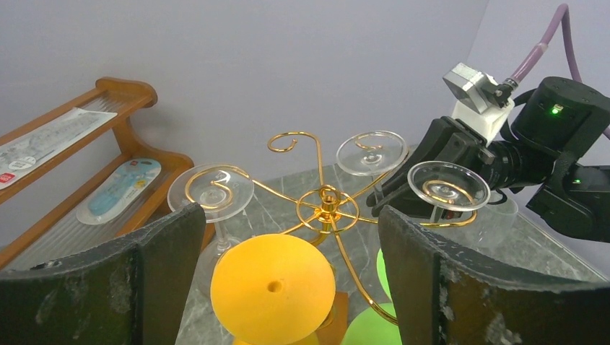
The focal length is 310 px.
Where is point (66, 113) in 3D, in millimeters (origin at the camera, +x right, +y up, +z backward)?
(-345, 85, -445)

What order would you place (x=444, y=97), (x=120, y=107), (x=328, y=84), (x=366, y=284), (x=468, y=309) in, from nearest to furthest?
(x=468, y=309) → (x=120, y=107) → (x=366, y=284) → (x=328, y=84) → (x=444, y=97)

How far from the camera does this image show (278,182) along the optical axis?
795mm

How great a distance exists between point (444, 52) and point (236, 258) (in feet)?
2.637

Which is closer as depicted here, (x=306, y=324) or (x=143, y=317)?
(x=143, y=317)

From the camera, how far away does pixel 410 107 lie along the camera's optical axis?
86.3cm

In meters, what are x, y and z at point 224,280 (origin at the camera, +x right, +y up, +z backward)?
(-0.048, -0.065, -0.187)

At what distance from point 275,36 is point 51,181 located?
507 millimetres

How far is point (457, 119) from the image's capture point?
1.087 ft

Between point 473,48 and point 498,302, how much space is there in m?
0.927

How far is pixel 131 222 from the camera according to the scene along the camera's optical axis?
46.6 centimetres

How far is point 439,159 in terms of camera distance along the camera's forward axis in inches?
12.75

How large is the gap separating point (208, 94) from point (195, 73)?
0.049m

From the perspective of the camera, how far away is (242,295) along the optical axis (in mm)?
181

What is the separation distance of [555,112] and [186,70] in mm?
557

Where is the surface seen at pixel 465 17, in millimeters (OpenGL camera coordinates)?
(392, 377, -756)

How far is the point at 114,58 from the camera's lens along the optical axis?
0.520 meters

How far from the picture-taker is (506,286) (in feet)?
0.188

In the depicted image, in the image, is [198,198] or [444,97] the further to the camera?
[444,97]

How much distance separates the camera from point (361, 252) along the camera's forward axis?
0.635 meters

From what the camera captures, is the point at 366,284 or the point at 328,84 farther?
the point at 328,84

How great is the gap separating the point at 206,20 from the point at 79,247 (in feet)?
1.362

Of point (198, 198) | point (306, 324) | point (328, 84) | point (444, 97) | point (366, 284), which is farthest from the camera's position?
point (444, 97)
